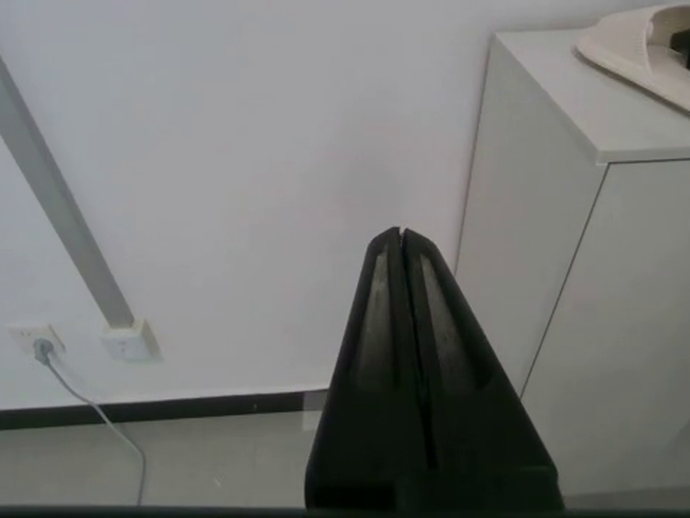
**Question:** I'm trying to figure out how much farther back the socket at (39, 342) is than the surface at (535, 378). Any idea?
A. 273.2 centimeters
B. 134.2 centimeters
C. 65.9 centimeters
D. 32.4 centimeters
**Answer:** D

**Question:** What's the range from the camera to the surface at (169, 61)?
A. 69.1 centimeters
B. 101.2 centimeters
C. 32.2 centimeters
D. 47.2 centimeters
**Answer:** D

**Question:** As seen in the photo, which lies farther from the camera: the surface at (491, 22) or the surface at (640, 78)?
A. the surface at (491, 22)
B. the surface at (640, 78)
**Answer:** A

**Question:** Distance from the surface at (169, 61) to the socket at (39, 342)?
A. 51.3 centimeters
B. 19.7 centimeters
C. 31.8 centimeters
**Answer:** A

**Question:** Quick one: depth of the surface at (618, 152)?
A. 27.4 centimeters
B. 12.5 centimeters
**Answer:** A

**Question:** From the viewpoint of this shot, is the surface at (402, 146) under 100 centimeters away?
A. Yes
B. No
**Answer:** A

